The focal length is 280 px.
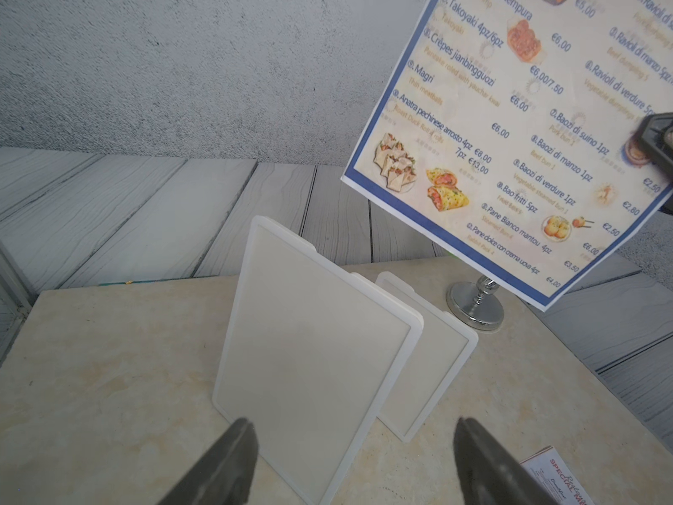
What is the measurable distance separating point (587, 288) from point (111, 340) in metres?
1.025

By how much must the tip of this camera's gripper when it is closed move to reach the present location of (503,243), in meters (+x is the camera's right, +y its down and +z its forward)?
(0.136, -0.062, 0.138)

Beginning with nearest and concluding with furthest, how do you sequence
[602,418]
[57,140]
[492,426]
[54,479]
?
[54,479] < [57,140] < [492,426] < [602,418]

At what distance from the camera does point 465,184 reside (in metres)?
0.224

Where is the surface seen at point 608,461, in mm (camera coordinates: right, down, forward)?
(489, 352, 467)

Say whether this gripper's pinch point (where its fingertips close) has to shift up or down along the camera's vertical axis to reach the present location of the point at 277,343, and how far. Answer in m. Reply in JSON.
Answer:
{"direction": "down", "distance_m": 0.047}

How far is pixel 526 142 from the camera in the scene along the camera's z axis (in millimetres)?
205

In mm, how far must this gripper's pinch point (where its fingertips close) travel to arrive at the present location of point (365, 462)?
397

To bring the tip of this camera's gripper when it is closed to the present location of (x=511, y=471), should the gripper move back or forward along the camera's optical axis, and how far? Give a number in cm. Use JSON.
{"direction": "back", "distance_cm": 2.9}

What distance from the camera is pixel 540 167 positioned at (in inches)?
8.16

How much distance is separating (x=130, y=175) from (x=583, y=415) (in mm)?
947

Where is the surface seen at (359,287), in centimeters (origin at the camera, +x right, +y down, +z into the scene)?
(2.4, 3.3, 27.6)

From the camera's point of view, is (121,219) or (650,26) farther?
(121,219)

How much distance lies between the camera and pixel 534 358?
0.623m

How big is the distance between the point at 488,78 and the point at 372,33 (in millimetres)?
390

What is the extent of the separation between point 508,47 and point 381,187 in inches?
4.74

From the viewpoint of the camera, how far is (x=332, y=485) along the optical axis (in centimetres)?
32.7

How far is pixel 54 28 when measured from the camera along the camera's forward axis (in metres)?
0.379

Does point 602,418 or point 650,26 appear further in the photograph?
point 602,418

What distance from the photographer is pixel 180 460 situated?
0.362m

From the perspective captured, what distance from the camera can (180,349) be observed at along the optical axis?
1.560ft

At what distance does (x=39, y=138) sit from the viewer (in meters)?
0.433

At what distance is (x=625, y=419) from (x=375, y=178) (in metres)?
0.744

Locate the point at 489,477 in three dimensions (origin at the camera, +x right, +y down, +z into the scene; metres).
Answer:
(0.037, 0.052, 0.065)

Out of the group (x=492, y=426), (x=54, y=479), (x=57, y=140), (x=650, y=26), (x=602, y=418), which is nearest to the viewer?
(x=650, y=26)

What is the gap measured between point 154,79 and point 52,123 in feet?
0.499
